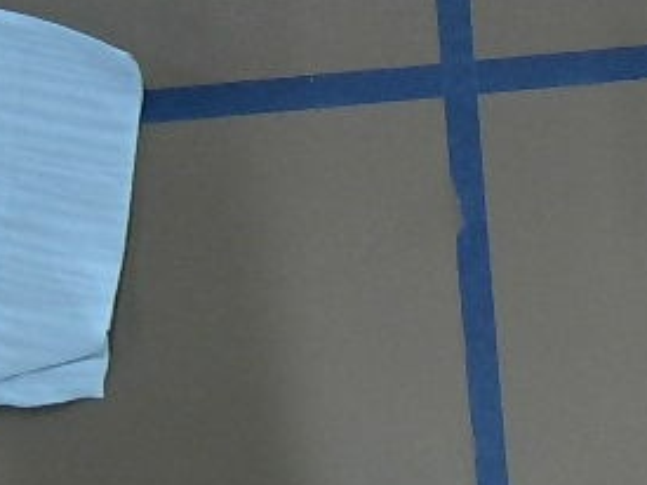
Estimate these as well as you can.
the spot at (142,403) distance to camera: 0.337 m
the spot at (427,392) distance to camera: 0.327 m
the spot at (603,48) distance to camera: 0.316 m
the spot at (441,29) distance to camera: 0.321 m
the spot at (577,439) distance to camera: 0.322 m
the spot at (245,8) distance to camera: 0.327 m
